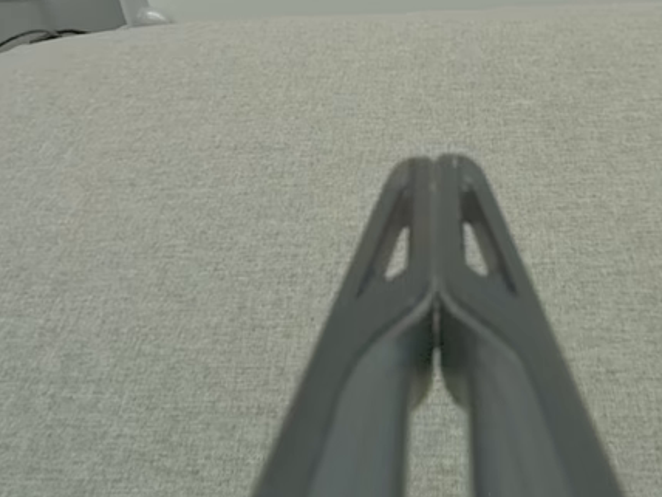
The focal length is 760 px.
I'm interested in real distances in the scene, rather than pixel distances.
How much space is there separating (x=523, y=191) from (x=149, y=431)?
6.57 inches

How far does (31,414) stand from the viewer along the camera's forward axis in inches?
10.94

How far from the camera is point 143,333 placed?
0.29m

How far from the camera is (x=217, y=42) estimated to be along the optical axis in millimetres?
458

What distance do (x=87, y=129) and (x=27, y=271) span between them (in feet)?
0.33

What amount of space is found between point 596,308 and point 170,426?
14.9cm

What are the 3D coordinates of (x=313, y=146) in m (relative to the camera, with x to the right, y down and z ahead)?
(-0.007, -0.049, 0.353)

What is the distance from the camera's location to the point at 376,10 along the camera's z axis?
0.71m

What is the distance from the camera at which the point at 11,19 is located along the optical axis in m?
1.41

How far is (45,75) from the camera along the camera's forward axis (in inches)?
18.22

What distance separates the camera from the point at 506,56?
15.41 inches

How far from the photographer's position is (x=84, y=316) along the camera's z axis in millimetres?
303

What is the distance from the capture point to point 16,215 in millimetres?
357

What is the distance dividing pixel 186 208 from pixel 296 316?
85 millimetres

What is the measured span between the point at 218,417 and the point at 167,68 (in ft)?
0.80

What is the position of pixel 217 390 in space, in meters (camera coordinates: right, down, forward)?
(-0.037, 0.046, 0.269)

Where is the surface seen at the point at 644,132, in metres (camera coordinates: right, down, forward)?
(0.141, -0.052, 0.322)
